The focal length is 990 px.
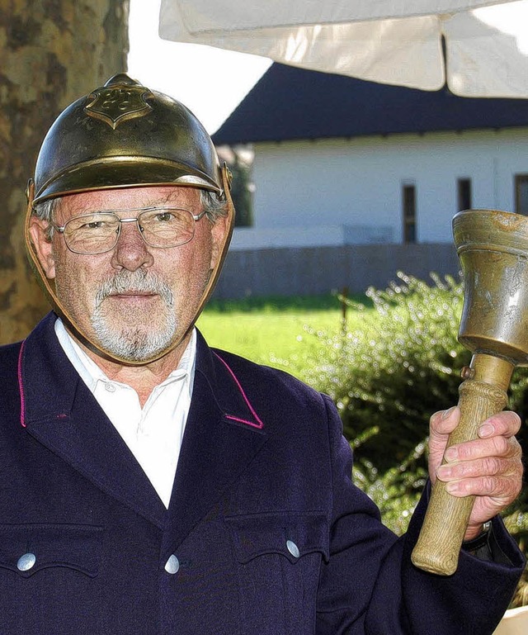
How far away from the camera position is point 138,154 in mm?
2127

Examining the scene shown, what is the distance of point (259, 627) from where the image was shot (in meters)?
2.04

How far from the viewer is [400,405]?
6.45 meters

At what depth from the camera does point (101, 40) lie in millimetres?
3973

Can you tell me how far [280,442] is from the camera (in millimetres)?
2289

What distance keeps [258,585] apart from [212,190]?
34.8 inches

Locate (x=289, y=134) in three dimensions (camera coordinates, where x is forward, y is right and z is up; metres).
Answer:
(28.75, 0.73, 5.30)

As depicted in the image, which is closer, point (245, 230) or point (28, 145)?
point (28, 145)

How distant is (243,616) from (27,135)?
2.38m

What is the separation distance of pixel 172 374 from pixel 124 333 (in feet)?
0.66

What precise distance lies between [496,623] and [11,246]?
239 centimetres

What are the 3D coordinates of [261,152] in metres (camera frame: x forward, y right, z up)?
(29.38, -0.09, 4.88)

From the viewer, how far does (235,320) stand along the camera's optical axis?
20328mm

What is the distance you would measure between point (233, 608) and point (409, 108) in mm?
27388

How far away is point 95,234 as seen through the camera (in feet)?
7.04

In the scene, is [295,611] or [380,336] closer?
[295,611]

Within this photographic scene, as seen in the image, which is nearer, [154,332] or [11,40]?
[154,332]

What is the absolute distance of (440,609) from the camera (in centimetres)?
218

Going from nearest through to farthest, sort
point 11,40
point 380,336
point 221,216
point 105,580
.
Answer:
point 105,580, point 221,216, point 11,40, point 380,336

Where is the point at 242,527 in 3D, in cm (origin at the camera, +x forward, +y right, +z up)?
(212, -5, -45)

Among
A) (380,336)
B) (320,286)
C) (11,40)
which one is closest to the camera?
(11,40)

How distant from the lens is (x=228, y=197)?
2.39 m

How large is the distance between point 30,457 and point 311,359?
5.67m
